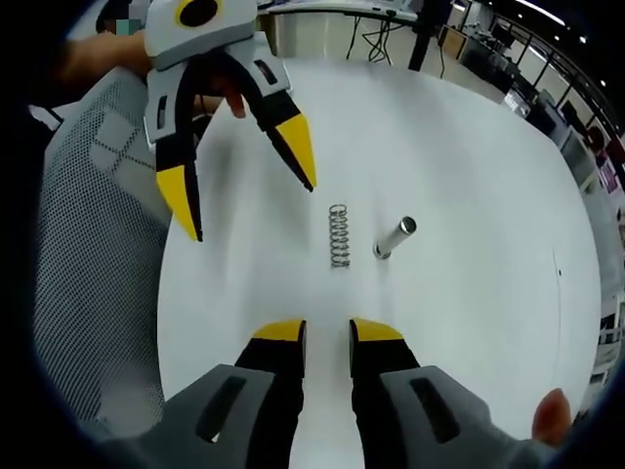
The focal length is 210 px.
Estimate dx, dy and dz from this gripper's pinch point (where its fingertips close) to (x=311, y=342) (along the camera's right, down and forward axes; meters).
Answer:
(-0.011, 0.023, 0.017)

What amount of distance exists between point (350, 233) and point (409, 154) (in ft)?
0.424

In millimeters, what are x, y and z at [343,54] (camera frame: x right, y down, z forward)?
(240, -1849, 1567)

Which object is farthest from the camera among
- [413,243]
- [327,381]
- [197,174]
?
[197,174]

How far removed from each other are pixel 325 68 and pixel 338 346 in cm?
42.6

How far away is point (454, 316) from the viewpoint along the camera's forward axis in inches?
5.91

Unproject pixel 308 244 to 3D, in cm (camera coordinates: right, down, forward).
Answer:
(-1.0, 1.1, 17.3)

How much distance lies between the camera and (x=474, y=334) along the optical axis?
142 millimetres

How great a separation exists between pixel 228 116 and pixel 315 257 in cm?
23.3

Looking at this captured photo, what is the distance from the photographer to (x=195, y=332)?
13.8 cm

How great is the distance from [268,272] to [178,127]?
12.6cm

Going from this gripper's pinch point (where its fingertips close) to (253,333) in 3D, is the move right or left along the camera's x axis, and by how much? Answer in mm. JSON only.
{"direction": "left", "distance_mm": 57}

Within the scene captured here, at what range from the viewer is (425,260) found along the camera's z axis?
170 mm

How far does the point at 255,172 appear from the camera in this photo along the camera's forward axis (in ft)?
0.657

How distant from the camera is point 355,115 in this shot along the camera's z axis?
0.795 ft

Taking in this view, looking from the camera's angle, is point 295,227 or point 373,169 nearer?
point 295,227

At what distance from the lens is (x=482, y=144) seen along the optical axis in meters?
0.248

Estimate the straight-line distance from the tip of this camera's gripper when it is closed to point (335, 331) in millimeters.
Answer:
27

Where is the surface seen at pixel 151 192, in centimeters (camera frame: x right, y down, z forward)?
(-21.4, -4.9, 19.6)

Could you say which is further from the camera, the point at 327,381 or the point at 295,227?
the point at 295,227

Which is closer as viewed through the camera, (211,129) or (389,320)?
(389,320)

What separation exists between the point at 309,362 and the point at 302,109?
0.284m

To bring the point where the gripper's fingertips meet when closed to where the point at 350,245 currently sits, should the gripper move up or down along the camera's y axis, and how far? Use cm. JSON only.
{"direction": "up", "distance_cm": 5.0}

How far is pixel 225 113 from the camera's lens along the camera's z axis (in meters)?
0.242

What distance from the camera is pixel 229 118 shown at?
0.777 ft

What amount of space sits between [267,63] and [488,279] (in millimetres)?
278

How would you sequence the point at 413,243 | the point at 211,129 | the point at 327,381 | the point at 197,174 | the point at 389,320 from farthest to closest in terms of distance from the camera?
the point at 211,129
the point at 197,174
the point at 413,243
the point at 389,320
the point at 327,381
